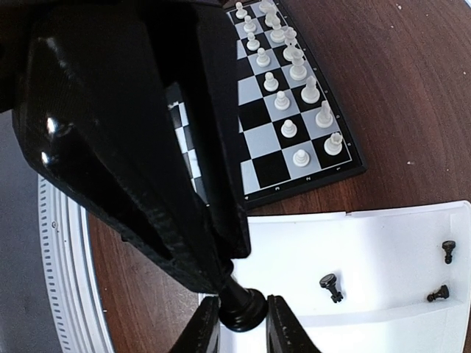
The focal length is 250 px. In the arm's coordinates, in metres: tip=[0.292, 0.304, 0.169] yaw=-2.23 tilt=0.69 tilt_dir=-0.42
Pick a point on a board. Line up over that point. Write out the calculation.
Board: at (272, 178)
Where the gripper would land: (243, 308)
Error right in the picture ≈ 0.004 m
Error up in the picture ≈ 0.086 m
Picture right, in the arm's axes = (cos(yaw), sin(yaw)) = (cos(-2.23), sin(-2.23)) = (-0.612, -0.790)
Picture up, in the arm's axes = (-sin(yaw), cos(yaw)) = (0.790, -0.612)
Move = error right × picture right + error up × picture up = 0.004 × (-0.612, -0.790) + 0.086 × (0.790, -0.612) = (0.065, -0.056) m
Goal = tip + move = (0.292, 0.304) + (0.065, -0.056) = (0.357, 0.248) m
Length of the move = √(0.065² + (-0.056)²) = 0.086 m
Lined up already (within 0.02 m)? 0.086 ≥ 0.02, so no
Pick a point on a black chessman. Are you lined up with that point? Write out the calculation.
Black chessman: at (449, 245)
Where the gripper would land: (243, 308)
Error right in the picture ≈ 0.190 m
Error up in the picture ≈ 0.002 m
Picture right, in the arm's axes = (cos(yaw), sin(yaw)) = (cos(-2.23), sin(-2.23)) = (-0.612, -0.790)
Picture up, in the arm's axes = (-sin(yaw), cos(yaw)) = (0.790, -0.612)
Move = error right × picture right + error up × picture up = 0.190 × (-0.612, -0.790) + 0.002 × (0.790, -0.612) = (-0.115, -0.151) m
Goal = tip + move = (0.292, 0.304) + (-0.115, -0.151) = (0.177, 0.153) m
Length of the move = √((-0.115)² + (-0.151)²) = 0.190 m
Lined up (within 0.02 m)? 0.190 ≥ 0.02, so no
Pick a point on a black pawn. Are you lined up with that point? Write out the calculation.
Black pawn: at (327, 282)
Where the gripper would land: (243, 308)
Error right in the picture ≈ 0.053 m
Error up in the picture ≈ -0.018 m (as if seen from straight overhead; perspective puts the point's pixel above the landing spot)
Picture right, in the arm's axes = (cos(yaw), sin(yaw)) = (cos(-2.23), sin(-2.23)) = (-0.612, -0.790)
Picture up, in the arm's axes = (-sin(yaw), cos(yaw)) = (0.790, -0.612)
Move = error right × picture right + error up × picture up = 0.053 × (-0.612, -0.790) + (-0.018) × (0.790, -0.612) = (-0.047, -0.031) m
Goal = tip + move = (0.292, 0.304) + (-0.047, -0.031) = (0.245, 0.273) m
Length of the move = √((-0.047)² + (-0.031)²) = 0.056 m
Lined up (within 0.02 m)? 0.056 ≥ 0.02, so no
